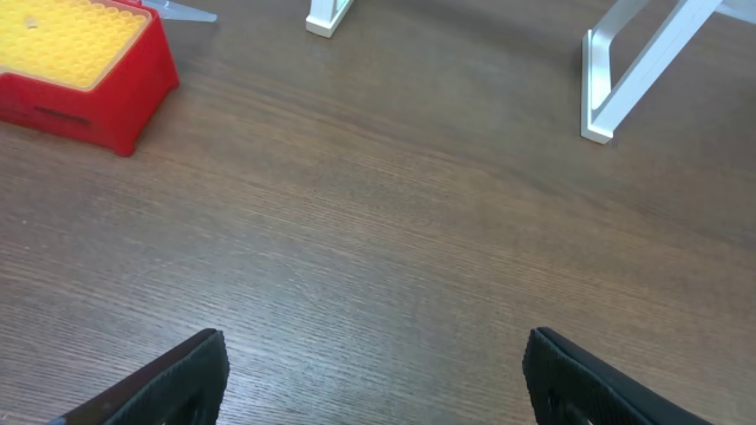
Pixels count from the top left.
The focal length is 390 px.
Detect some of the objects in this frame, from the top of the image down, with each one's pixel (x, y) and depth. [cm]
white metal stand: [604, 106]; 35.0 cm
red plastic box: [112, 115]; 24.4 cm

